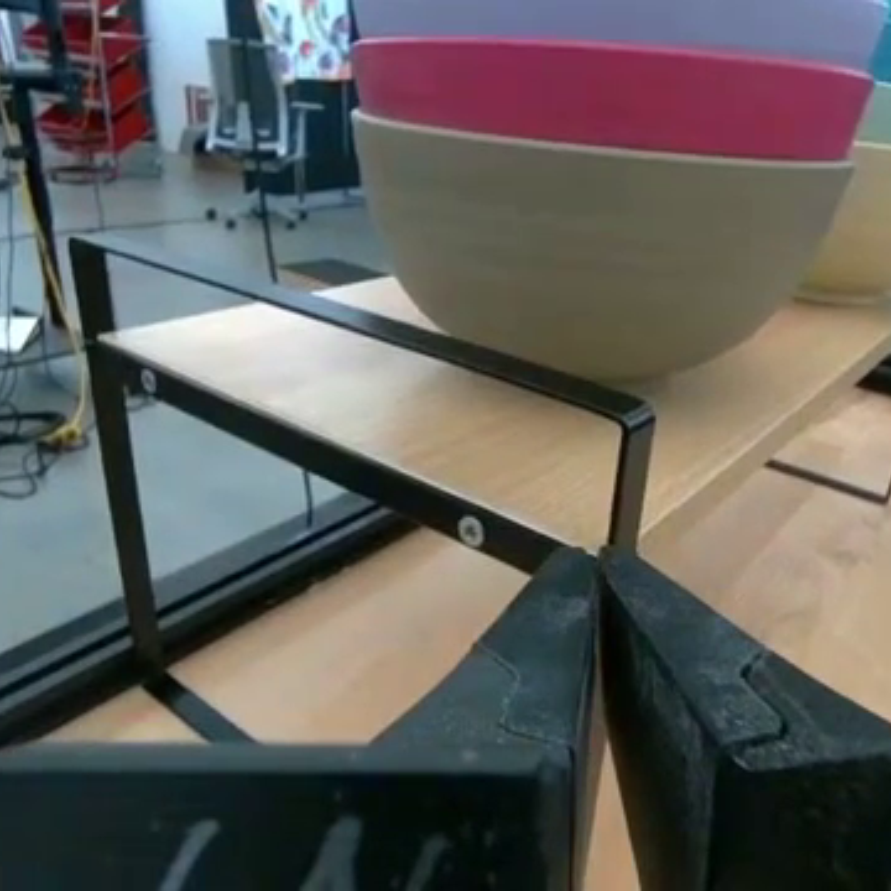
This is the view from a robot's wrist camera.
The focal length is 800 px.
The axial distance from the jaws to the shelf plank at (x=481, y=436) is 11.2 cm.
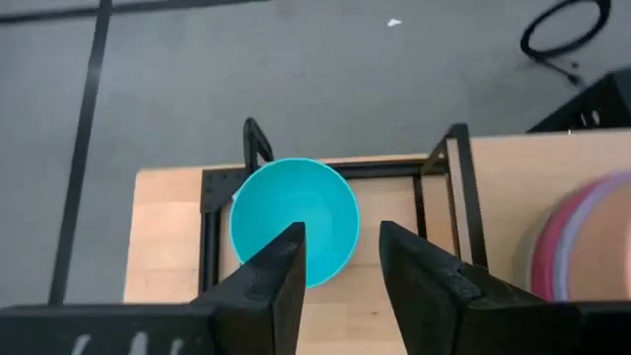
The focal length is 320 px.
The axial distance from the jaws to the cyan-blue bowl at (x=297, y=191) is 29.0 cm.
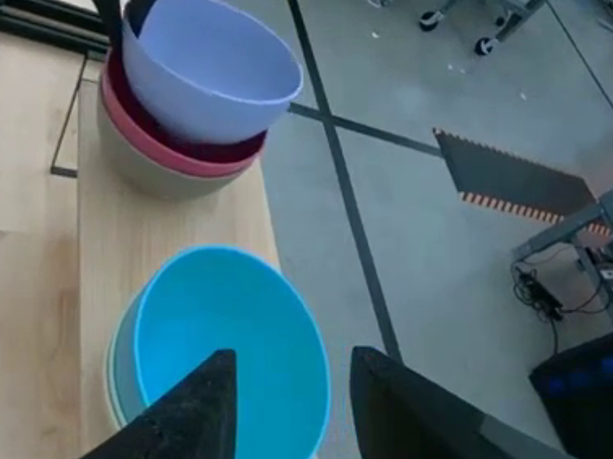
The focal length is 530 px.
The axial distance from the jaws to the blue bowl at (x=218, y=302) is 24.3 cm.
